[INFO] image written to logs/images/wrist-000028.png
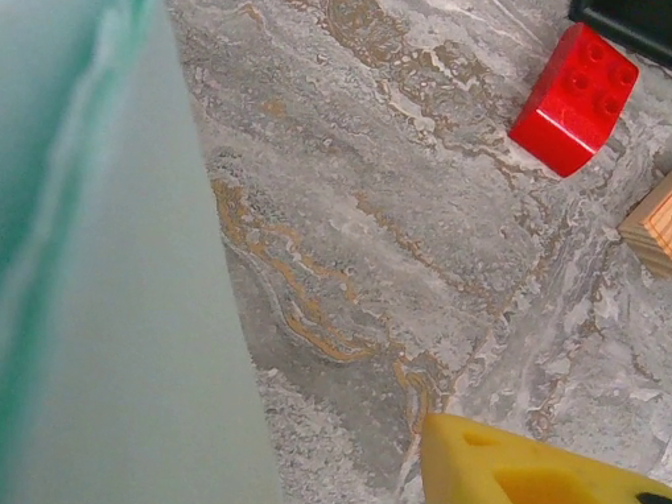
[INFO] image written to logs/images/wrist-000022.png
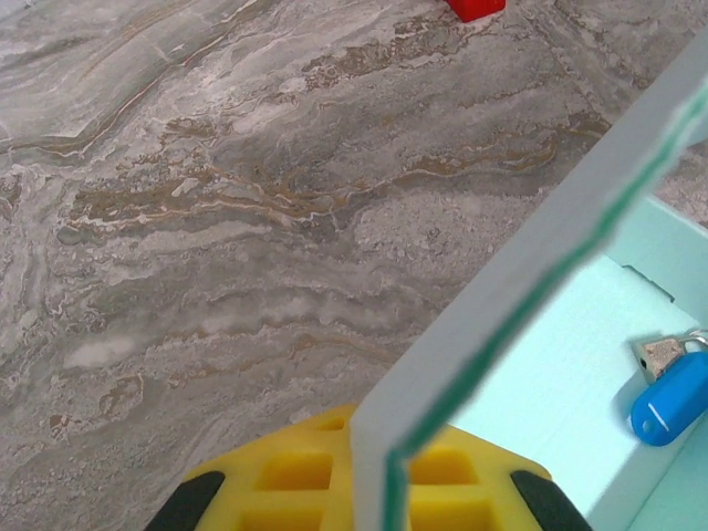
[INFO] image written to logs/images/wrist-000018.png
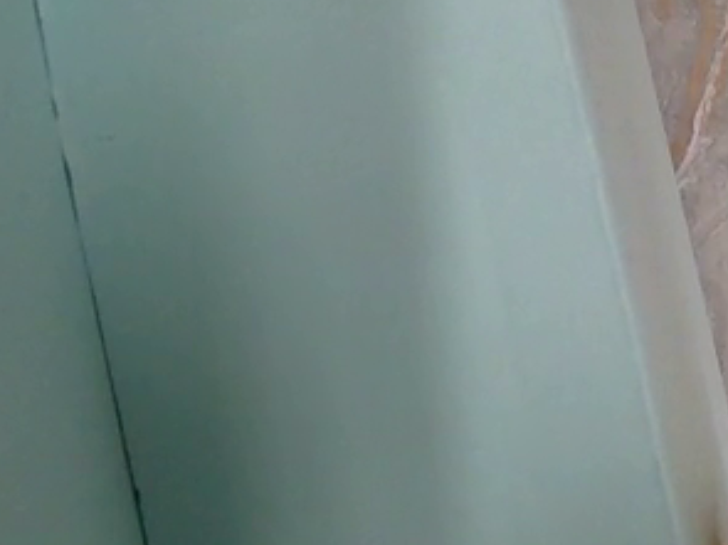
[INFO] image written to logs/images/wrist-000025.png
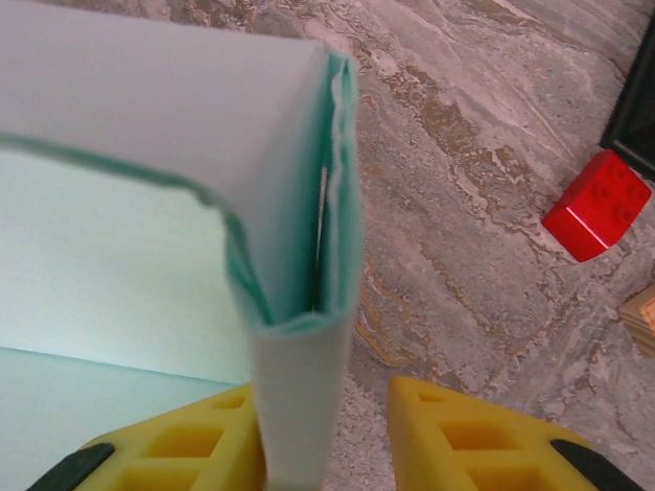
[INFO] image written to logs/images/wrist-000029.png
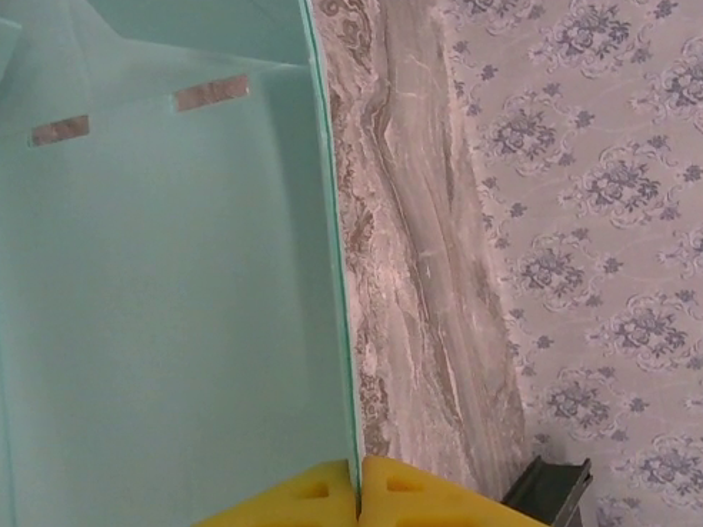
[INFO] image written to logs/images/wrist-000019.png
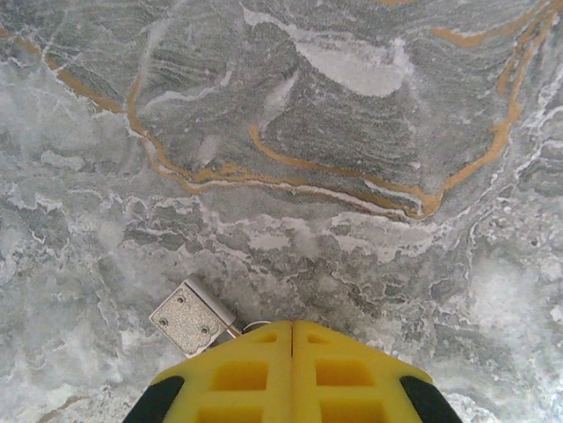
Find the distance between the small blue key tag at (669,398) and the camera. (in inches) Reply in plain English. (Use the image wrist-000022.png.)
The distance between the lens and the small blue key tag at (669,398) is 7.1 inches.
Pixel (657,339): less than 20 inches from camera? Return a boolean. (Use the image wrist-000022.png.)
True
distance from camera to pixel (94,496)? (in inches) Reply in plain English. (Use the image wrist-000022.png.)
The picture puts pixel (94,496) at a depth of 7.2 inches.
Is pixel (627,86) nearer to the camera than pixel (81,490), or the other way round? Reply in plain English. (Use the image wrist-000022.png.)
Comparing pixel (81,490) and pixel (627,86), the smaller distance from the camera belongs to pixel (81,490).
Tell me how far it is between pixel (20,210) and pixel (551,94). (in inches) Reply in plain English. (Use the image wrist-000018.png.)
A string stretched from pixel (20,210) to pixel (551,94) would measure 1.4 inches.
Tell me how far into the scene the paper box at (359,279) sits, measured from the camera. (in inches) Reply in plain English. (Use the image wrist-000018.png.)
The paper box at (359,279) is at a depth of 2.8 inches.
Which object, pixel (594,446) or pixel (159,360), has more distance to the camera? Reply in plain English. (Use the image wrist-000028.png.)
Comparing how far pixel (594,446) and pixel (159,360) are from the camera, the farther is pixel (594,446).
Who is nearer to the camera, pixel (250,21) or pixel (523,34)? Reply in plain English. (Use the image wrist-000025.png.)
Between pixel (250,21) and pixel (523,34), the lens is nearest to pixel (250,21).
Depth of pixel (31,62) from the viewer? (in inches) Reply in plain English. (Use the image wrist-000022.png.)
The camera is separated from pixel (31,62) by 11.4 inches.
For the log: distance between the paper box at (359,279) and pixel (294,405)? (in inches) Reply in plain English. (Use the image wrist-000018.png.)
In the real scene, the paper box at (359,279) and pixel (294,405) are separated by 0.4 inches, point to point.
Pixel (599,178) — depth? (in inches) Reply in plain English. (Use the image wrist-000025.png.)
The depth at pixel (599,178) is 8.5 inches.
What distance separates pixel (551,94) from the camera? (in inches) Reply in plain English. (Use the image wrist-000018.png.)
Relative to the camera, pixel (551,94) sits at a depth of 2.7 inches.
